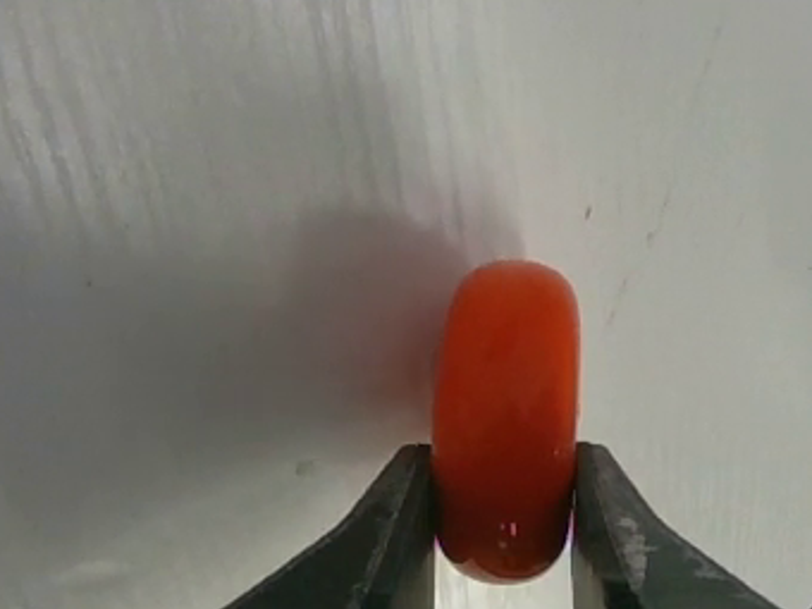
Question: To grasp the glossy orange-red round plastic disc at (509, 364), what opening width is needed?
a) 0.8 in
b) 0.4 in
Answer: a

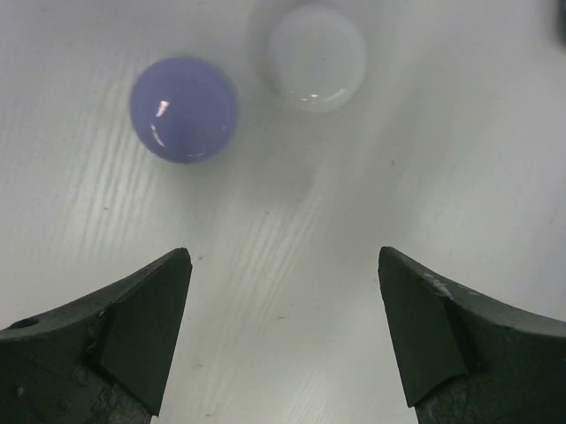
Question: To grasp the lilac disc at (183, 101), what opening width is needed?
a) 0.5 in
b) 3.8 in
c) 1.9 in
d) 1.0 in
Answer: c

